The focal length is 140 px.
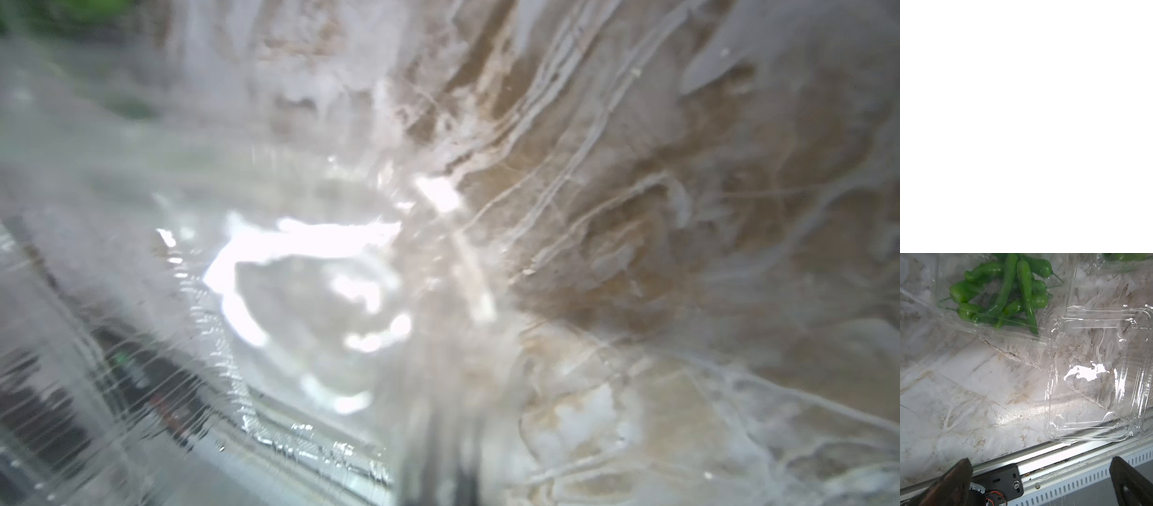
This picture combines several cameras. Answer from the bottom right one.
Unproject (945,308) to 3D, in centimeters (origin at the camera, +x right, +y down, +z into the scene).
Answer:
(-12.1, -10.0, 23.3)

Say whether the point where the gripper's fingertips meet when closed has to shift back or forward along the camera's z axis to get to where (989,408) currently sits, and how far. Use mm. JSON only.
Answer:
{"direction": "forward", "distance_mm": 171}

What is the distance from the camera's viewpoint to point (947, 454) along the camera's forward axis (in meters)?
0.268

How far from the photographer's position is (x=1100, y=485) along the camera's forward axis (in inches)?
12.83

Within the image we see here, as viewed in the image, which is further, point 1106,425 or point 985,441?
point 1106,425

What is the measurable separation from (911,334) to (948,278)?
9.6 cm

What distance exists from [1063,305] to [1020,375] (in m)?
0.140

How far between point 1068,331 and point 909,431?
316 millimetres

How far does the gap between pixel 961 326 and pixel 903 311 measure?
76 millimetres

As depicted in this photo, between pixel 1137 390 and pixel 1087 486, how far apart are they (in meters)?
0.247

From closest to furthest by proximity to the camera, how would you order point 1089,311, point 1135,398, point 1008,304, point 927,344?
point 1008,304
point 927,344
point 1089,311
point 1135,398

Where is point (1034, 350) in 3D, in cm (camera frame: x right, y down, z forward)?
(1.5, -4.8, 25.9)

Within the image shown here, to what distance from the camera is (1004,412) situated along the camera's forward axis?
269mm

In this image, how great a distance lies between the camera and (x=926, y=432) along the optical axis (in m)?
0.258

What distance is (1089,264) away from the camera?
0.247 meters

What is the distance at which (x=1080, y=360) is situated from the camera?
27.3cm

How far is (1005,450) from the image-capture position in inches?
11.07

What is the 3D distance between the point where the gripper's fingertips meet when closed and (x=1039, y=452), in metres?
0.218

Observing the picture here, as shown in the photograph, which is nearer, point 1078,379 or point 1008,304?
point 1008,304

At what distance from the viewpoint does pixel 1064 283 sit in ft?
0.812

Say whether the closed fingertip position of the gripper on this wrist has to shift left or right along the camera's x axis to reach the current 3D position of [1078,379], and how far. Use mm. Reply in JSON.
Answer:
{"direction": "right", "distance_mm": 96}

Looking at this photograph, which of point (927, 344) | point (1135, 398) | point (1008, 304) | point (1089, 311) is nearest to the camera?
point (1008, 304)

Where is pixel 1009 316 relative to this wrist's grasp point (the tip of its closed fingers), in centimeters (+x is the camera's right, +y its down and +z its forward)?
(-3.4, -14.0, 12.6)

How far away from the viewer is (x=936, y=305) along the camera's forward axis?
23.1 centimetres

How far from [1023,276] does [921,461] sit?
12.65 inches

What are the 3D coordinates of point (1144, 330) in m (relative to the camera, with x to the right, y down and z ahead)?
(0.253, -0.099, 0.281)
